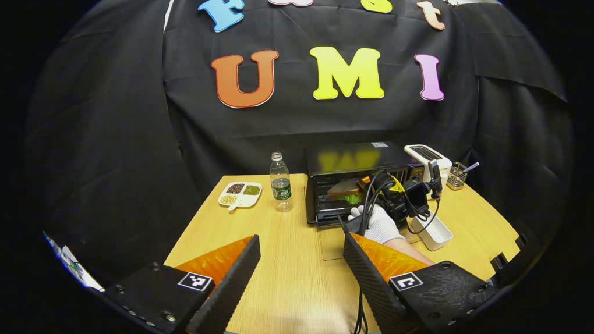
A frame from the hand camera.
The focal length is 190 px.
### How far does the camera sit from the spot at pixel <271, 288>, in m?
0.316 metres

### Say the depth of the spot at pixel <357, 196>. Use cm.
50.7 centimetres

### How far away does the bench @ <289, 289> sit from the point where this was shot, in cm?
31.4 centimetres

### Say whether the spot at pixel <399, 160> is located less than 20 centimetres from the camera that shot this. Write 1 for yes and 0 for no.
0

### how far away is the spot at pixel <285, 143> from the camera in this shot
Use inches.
32.1 inches

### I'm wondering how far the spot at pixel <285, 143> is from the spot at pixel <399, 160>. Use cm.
50.4 centimetres

